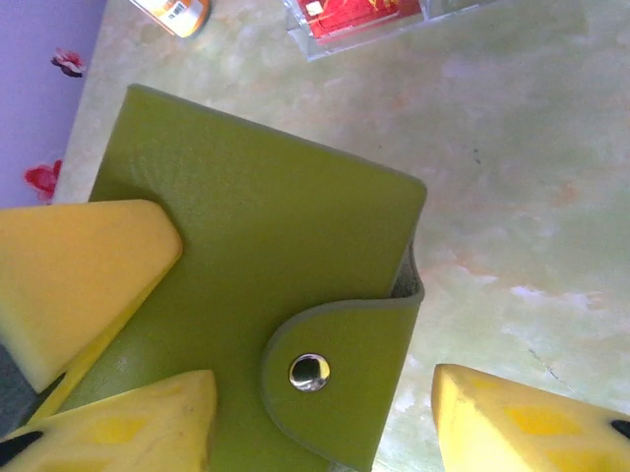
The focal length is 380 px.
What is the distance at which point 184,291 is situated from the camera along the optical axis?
8.9cm

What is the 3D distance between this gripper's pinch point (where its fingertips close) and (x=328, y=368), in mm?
5

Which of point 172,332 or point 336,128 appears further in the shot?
point 336,128

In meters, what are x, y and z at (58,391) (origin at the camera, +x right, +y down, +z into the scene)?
(-0.048, 0.029, 0.070)

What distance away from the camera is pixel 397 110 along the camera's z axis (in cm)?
26.5

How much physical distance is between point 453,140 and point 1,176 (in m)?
0.575

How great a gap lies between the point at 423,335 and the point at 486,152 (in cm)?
11.6

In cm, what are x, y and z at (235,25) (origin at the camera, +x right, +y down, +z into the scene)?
(-8.0, -20.6, 37.0)

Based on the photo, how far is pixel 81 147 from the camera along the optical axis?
0.473 m

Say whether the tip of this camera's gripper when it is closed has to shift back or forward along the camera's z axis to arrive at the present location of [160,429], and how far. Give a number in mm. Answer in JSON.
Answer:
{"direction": "back", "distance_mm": 27}

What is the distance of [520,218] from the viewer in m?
0.214

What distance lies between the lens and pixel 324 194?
0.293ft

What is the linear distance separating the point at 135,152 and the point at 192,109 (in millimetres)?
16

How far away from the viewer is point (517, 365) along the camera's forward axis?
0.659ft

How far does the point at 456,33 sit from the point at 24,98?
565 millimetres

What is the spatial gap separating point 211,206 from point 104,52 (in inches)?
20.72

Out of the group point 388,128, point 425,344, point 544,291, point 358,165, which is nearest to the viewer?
point 358,165

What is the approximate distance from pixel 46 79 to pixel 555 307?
0.666 metres

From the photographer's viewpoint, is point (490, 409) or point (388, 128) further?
point (388, 128)

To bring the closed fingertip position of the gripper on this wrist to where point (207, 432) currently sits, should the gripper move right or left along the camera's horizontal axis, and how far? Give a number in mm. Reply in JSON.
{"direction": "left", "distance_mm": 27}

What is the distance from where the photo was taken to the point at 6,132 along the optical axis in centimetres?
50.7

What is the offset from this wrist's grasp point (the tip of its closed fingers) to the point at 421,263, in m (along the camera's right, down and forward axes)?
(0.062, -0.020, 0.144)

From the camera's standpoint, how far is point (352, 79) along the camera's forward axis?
0.947 feet

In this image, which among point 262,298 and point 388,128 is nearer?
point 262,298

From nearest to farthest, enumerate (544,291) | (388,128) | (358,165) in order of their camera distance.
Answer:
(358,165) → (544,291) → (388,128)

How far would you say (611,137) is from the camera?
0.199 meters

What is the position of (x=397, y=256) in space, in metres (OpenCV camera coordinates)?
(0.019, 0.005, 0.092)
